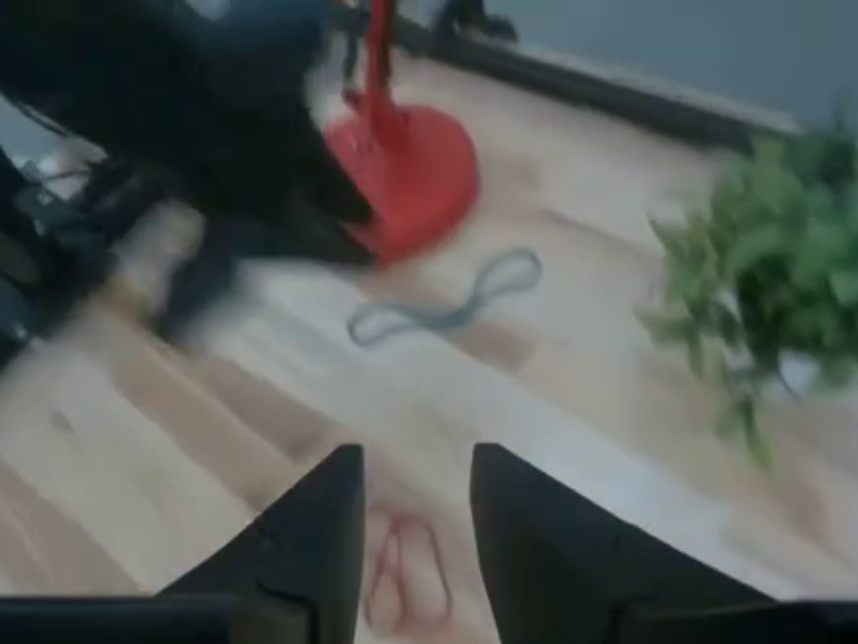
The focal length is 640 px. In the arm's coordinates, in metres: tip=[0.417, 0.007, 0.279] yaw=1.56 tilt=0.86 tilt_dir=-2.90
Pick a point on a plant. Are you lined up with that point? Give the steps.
Plant: at (825, 262)
Where the gripper would land if lowered straight down: (519, 614)
Error right in the picture ~ 0.139 m
Error up in the picture ~ 0.115 m
Picture right, in the arm's axes = (cos(yaw), sin(yaw)) = (cos(1.56), sin(1.56)) = (0.011, 1.000)
Picture up, in the arm's axes = (-sin(yaw), cos(yaw)) = (-1.000, 0.011)
Move = error right * picture right + error up * picture up = 0.139 * (0.011, 1.000) + 0.115 * (-1.000, 0.011) = (-0.113, 0.140) m
New position = tip + move = (0.417, 0.007) + (-0.113, 0.140) = (0.304, 0.147) m
Distance to move = sqrt((-0.113)**2 + 0.140**2) = 0.180 m
Lined up (within 0.02 m)? 0.180 >= 0.02, so no
